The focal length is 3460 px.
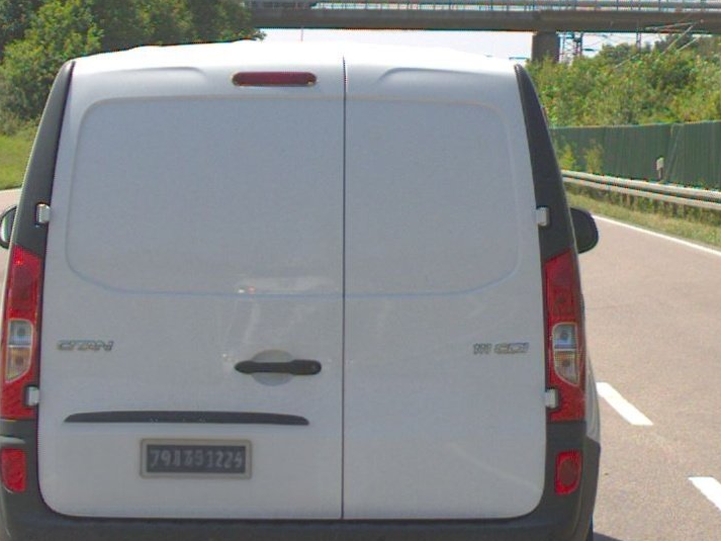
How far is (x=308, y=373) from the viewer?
9.45 m

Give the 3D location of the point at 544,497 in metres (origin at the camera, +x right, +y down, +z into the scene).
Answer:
(0.50, 0.62, 9.47)

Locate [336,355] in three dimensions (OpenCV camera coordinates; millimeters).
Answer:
(-66, 230, 9436)

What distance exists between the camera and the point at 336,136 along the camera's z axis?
947cm

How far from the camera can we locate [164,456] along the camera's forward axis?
9498 mm

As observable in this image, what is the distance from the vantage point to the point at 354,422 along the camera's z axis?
940cm

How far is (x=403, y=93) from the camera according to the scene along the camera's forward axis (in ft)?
31.2

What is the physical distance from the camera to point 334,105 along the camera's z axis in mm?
9485

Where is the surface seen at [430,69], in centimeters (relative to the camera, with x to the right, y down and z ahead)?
(19, -55, 954)

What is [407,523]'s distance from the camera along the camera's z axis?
946 centimetres

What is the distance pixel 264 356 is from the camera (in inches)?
372

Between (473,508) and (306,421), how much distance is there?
1.69ft

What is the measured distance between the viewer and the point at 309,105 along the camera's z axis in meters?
9.49
